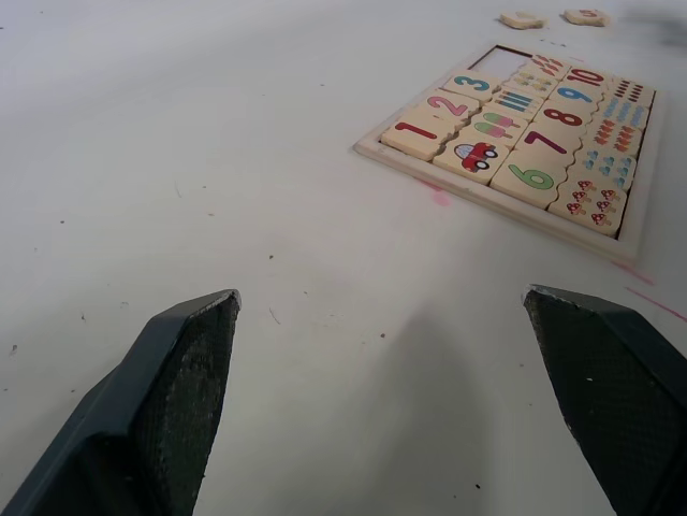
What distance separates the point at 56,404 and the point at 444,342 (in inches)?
4.32

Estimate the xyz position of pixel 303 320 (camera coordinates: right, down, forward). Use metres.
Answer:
(-0.013, 0.020, 0.134)

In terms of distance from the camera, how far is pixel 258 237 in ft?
0.517

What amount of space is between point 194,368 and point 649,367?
2.89 inches

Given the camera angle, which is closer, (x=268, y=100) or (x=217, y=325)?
(x=217, y=325)

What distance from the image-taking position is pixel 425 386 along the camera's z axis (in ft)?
0.398

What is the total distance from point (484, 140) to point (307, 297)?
13.5 cm

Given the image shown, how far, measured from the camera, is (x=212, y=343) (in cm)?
8.3

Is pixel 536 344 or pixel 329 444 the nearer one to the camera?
pixel 329 444

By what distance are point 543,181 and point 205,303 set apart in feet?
0.557

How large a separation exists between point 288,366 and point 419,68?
0.234 m

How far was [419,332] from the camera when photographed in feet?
0.440

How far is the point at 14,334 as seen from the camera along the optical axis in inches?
4.77

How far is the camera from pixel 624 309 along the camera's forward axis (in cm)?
7.7

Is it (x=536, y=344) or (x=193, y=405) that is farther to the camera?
(x=536, y=344)

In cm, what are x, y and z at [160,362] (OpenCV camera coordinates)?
(-2.8, 1.6, 6.4)

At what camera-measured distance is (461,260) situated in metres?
0.159

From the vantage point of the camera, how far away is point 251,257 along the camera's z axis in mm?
150

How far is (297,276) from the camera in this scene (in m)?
0.146

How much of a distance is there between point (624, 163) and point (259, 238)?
0.619 feet

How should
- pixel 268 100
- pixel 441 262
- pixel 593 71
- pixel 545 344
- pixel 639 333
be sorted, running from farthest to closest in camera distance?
pixel 593 71 > pixel 268 100 > pixel 441 262 > pixel 545 344 > pixel 639 333

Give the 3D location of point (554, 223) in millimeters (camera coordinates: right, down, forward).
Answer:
(89, -15, 178)

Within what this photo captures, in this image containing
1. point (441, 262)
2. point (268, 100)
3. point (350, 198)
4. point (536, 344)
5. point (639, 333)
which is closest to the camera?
point (639, 333)
